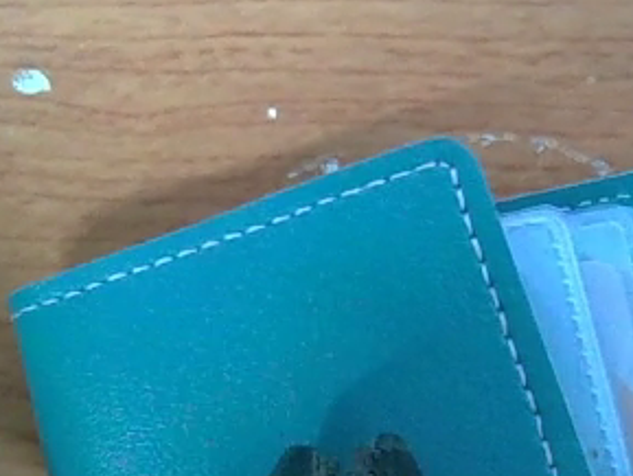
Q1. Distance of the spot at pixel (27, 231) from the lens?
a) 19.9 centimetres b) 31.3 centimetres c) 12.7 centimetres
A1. c)

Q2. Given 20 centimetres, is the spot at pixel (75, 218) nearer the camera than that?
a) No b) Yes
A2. b)

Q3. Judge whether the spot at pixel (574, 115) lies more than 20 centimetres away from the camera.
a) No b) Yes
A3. a)

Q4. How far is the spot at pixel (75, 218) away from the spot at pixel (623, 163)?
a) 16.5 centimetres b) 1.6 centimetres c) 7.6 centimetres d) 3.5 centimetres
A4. c)

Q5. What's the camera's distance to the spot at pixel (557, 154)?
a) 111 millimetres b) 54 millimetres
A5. a)

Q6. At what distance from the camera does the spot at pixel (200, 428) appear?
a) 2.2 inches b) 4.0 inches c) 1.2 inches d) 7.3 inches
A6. b)

